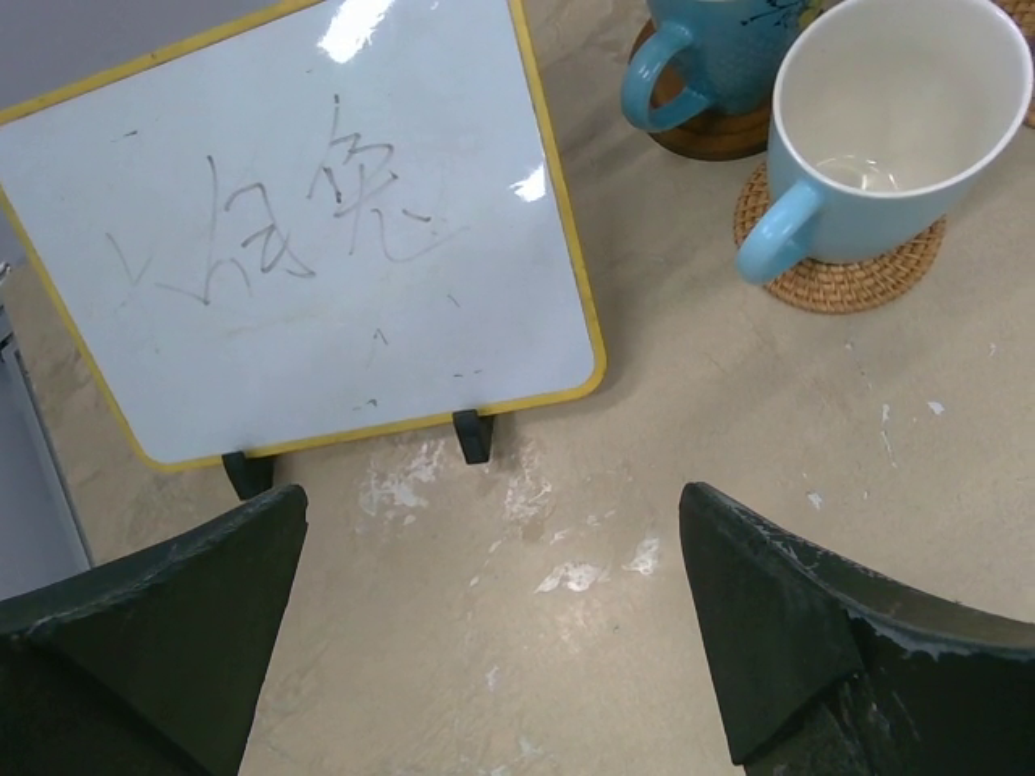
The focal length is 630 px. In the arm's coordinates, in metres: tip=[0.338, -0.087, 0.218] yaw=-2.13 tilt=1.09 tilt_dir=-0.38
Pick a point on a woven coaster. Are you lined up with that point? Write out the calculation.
Woven coaster: at (814, 286)
Going straight down, the gripper lands at: (628, 522)
Offset right in the image ≈ 0.102 m
Offset up in the image ≈ 0.118 m
Image right, in the arm's axes = (cos(yaw), sin(yaw)) = (cos(-2.13), sin(-2.13)) = (-0.531, -0.848)
Image up, in the arm's axes = (-sin(yaw), cos(yaw)) = (0.848, -0.531)
Move = offset right × image right + offset up × image up = 0.102 × (-0.531, -0.848) + 0.118 × (0.848, -0.531) = (0.046, -0.149) m
Target = tip + move = (0.338, -0.087) + (0.046, -0.149) = (0.384, -0.236) m
Distance to move = √(0.046² + (-0.149)²) = 0.156 m
Lined up (within 0.02 m)? 0.156 ≥ 0.02, so no
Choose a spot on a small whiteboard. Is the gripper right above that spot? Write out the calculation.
Small whiteboard: at (293, 222)
Going straight down, the gripper lands at: (628, 522)
Offset right in the image ≈ -0.146 m
Offset up in the image ≈ 0.147 m
Image right, in the arm's axes = (cos(yaw), sin(yaw)) = (cos(-2.13), sin(-2.13)) = (-0.531, -0.848)
Image up, in the arm's axes = (-sin(yaw), cos(yaw)) = (0.848, -0.531)
Move = offset right × image right + offset up × image up = -0.146 × (-0.531, -0.848) + 0.147 × (0.848, -0.531) = (0.202, 0.046) m
Target = tip + move = (0.338, -0.087) + (0.202, 0.046) = (0.540, -0.041) m
Distance to move = √(0.202² + 0.046²) = 0.207 m
Lined up (within 0.02 m)? 0.207 ≥ 0.02, so no
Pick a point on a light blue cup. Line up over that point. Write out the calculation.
Light blue cup: at (728, 47)
Going straight down, the gripper lands at: (628, 522)
Offset right in the image ≈ 0.067 m
Offset up in the image ≈ 0.204 m
Image right, in the arm's axes = (cos(yaw), sin(yaw)) = (cos(-2.13), sin(-2.13)) = (-0.531, -0.848)
Image up, in the arm's axes = (-sin(yaw), cos(yaw)) = (0.848, -0.531)
Move = offset right × image right + offset up × image up = 0.067 × (-0.531, -0.848) + 0.204 × (0.848, -0.531) = (0.137, -0.165) m
Target = tip + move = (0.338, -0.087) + (0.137, -0.165) = (0.475, -0.252) m
Distance to move = √(0.137² + (-0.165)²) = 0.214 m
Lined up before the move (within 0.02 m)? 0.214 ≥ 0.02, so no
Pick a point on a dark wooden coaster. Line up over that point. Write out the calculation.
Dark wooden coaster: at (713, 136)
Going straight down, the gripper lands at: (628, 522)
Offset right in the image ≈ 0.058 m
Offset up in the image ≈ 0.206 m
Image right, in the arm's axes = (cos(yaw), sin(yaw)) = (cos(-2.13), sin(-2.13)) = (-0.531, -0.848)
Image up, in the arm's axes = (-sin(yaw), cos(yaw)) = (0.848, -0.531)
Move = offset right × image right + offset up × image up = 0.058 × (-0.531, -0.848) + 0.206 × (0.848, -0.531) = (0.144, -0.159) m
Target = tip + move = (0.338, -0.087) + (0.144, -0.159) = (0.482, -0.246) m
Distance to move = √(0.144² + (-0.159)²) = 0.215 m
Lined up before the move (within 0.02 m)? 0.215 ≥ 0.02, so no
